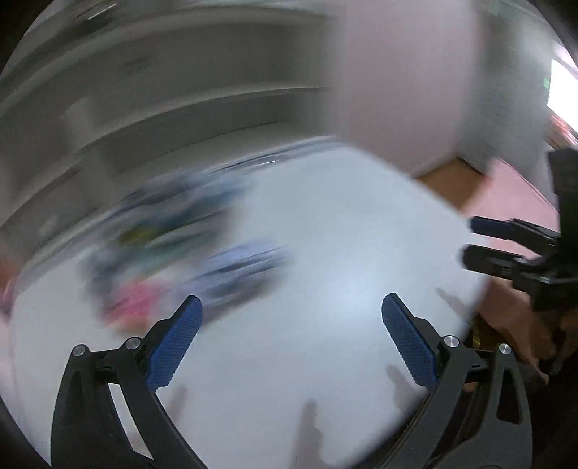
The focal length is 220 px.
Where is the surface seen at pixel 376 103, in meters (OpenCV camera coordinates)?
(0.397, -0.603, 0.828)

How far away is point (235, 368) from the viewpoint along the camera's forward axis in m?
0.159

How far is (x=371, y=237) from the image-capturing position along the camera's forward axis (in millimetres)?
268

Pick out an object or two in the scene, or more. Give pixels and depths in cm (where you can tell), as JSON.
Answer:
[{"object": "white table", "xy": [325, 361], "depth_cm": 16.7}, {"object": "pink bedspread", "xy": [520, 195]}]

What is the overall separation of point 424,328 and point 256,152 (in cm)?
41.1

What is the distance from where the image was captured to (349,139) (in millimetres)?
875

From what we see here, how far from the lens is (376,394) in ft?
0.468

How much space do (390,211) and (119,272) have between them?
1.241ft

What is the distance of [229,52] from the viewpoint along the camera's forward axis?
348 mm

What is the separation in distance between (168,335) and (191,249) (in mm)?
187

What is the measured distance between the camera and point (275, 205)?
303 mm

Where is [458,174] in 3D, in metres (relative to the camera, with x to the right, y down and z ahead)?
(1.846, -0.666, 1.857)

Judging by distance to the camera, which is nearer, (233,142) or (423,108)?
(233,142)

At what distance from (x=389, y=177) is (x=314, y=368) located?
1.133ft

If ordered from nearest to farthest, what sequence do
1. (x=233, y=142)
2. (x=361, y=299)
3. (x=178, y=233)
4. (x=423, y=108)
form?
(x=361, y=299)
(x=178, y=233)
(x=233, y=142)
(x=423, y=108)

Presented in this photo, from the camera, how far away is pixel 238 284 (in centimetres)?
19.4

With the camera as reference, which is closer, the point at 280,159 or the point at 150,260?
the point at 150,260

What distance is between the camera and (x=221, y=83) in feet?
1.288
